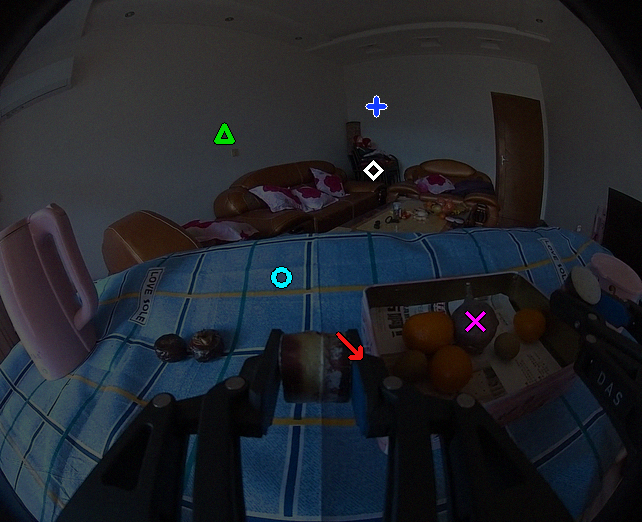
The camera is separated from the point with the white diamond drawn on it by 3.48 m.
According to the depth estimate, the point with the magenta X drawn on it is 0.18 m from the camera.
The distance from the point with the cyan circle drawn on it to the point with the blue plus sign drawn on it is 4.48 m.
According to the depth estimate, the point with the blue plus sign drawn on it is 3.48 m from the camera.
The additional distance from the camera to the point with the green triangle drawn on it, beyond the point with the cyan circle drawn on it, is 1.89 m.
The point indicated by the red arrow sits 0.09 m from the camera.
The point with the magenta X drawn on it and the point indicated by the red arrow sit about 0.15 m from each other.
